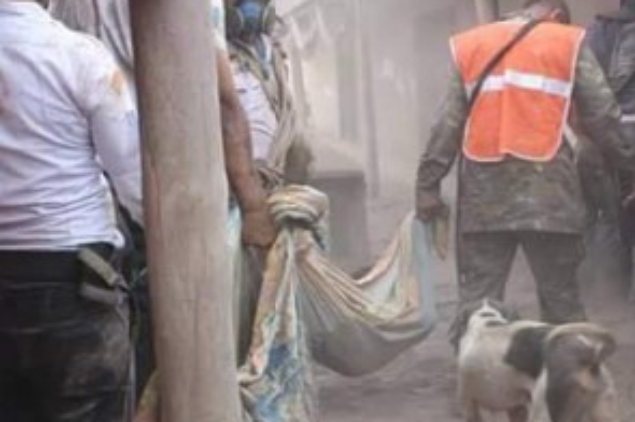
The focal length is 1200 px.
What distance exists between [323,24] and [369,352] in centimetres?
1373

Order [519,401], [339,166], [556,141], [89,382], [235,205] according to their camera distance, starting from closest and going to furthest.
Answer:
1. [89,382]
2. [235,205]
3. [519,401]
4. [556,141]
5. [339,166]

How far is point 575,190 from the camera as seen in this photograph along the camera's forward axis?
18.5ft

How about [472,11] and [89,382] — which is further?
[472,11]

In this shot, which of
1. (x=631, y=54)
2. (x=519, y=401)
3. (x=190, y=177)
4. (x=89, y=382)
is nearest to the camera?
(x=190, y=177)

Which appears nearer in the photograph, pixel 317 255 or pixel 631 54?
pixel 317 255

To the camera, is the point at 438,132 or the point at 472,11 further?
the point at 472,11

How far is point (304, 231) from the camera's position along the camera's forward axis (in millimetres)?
4410

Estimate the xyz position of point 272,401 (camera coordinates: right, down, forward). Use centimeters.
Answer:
(-14, 58, 361)

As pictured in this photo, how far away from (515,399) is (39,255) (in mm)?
2050

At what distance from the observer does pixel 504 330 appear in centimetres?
439

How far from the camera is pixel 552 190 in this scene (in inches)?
219

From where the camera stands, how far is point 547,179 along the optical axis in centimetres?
556

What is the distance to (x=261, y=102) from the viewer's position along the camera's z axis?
184 inches

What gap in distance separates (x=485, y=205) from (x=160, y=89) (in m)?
3.88

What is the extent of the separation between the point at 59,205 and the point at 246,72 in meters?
1.88

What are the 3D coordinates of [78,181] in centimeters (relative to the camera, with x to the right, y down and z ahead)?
(-59, -7, 294)

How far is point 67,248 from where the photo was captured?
115 inches

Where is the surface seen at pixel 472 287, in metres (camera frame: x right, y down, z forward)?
(0.75, 0.37, 5.78)

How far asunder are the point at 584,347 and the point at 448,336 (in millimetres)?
2800

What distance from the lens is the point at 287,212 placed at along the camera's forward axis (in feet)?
13.8

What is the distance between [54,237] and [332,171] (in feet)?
20.8

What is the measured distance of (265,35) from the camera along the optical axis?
4851 millimetres
